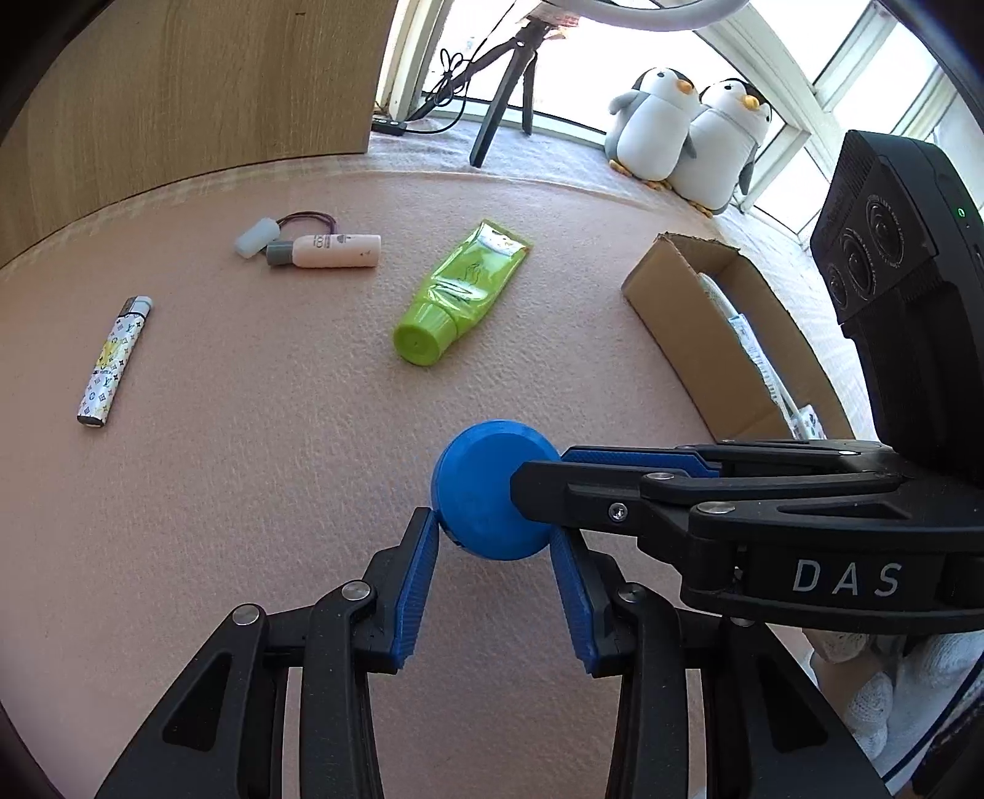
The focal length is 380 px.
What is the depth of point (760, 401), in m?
0.203
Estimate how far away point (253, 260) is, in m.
0.190
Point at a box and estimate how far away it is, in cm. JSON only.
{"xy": [726, 386], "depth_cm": 22.6}
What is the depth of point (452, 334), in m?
0.188
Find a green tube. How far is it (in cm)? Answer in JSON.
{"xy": [459, 292], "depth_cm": 20.4}
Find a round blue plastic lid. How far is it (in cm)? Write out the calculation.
Pixel: (469, 484)
Opposite edges: (486, 557), (500, 420)
Apparent size = sqrt((500 - 486)^2 + (557 - 420)^2) = 138 px
Real size ≈ 4.6 cm
Depth = focal length * real size / apparent size = 380 * 4.6 / 138 = 12.7 cm
